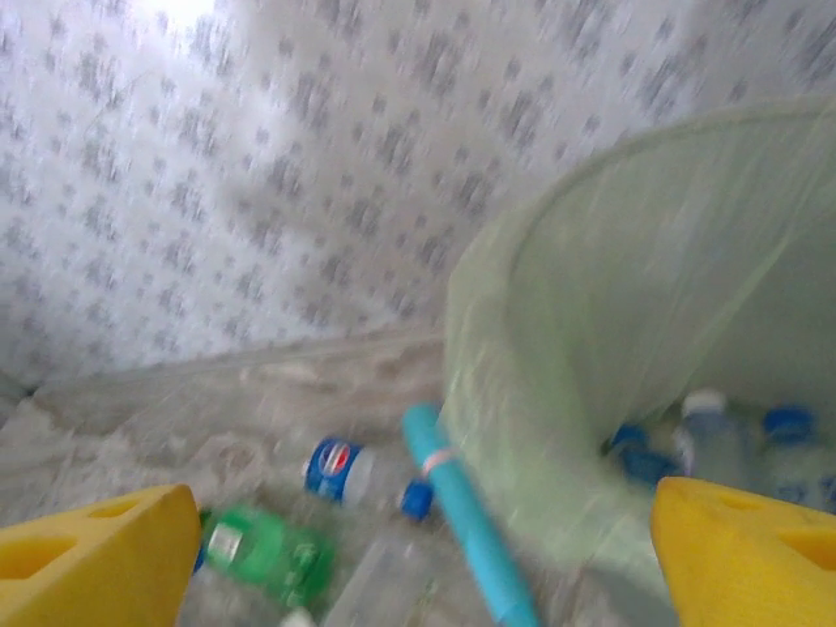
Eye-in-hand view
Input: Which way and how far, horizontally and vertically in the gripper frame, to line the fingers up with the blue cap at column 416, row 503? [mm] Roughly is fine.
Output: Left: 3 millimeters / down: 271 millimeters
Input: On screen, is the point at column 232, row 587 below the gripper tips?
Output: Yes
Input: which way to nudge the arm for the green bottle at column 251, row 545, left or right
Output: Left
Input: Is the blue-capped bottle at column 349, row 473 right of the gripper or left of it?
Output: Left
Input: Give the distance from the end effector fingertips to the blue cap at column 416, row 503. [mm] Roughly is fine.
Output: 379 millimeters
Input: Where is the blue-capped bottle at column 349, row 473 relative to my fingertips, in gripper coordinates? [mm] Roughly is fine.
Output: Left: 64 millimeters / down: 255 millimeters / forward: 286 millimeters
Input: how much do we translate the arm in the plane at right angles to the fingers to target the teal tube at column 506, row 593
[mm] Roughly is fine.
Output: Right: 64 millimeters / down: 280 millimeters
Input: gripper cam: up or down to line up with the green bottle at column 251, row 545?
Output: Down
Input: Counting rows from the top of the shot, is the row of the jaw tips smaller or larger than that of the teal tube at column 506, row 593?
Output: Smaller
